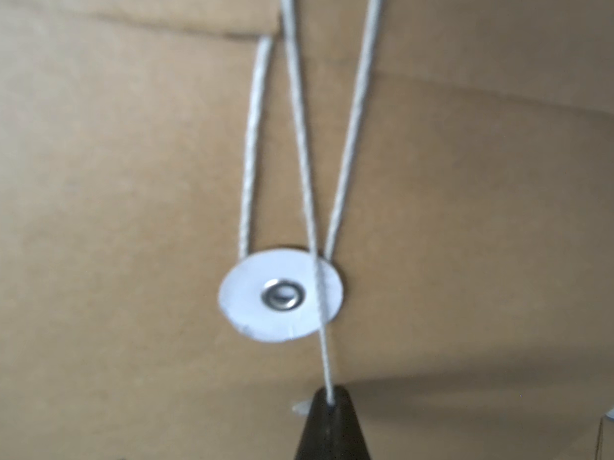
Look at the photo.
How far does the spot at pixel (1, 399) sit from the spot at pixel (509, 211), in mm? Leave out the unit.
120
If you measured straight from the spot at pixel (591, 261) to the spot at pixel (389, 370) with a ruler, what would you get, in mm? Leave out the unit.
52
From the camera, how far is the spot at pixel (389, 370), in mm? Leave out the unit.
85
